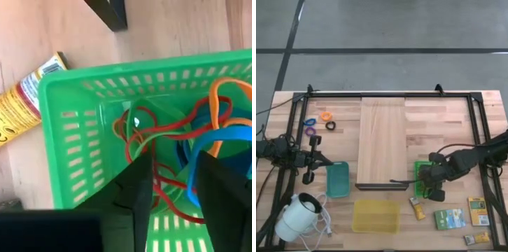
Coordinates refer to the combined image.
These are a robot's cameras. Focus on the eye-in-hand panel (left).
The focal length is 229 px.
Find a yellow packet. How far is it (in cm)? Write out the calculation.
Pixel: (0, 115)
Edges: (6, 91), (30, 129)
Span in the image = sqrt((30 - 6)^2 + (129 - 91)^2) = 45 px
True span: about 3.0 cm
Distance = focal length * true span / span in the image = 229 * 3.0 / 45 = 15.3 cm
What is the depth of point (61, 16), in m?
0.170
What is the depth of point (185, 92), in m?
0.166
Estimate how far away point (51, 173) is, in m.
0.119
